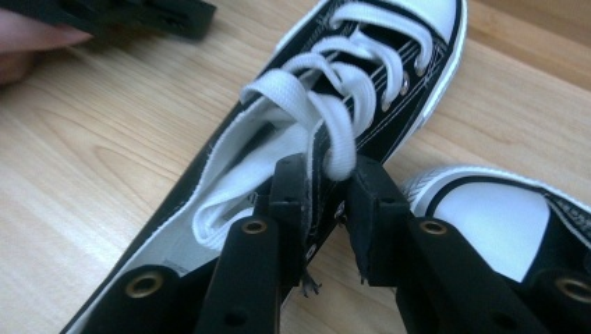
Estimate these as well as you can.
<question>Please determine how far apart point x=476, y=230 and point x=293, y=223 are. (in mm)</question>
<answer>Looks like 78 millimeters.</answer>
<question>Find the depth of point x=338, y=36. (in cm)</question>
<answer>13.1 centimeters, roughly.</answer>
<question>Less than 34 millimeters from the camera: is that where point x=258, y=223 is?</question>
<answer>No</answer>
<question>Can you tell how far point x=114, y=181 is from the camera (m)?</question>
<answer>The depth is 0.171 meters.</answer>
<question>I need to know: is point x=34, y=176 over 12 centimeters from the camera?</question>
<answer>Yes</answer>
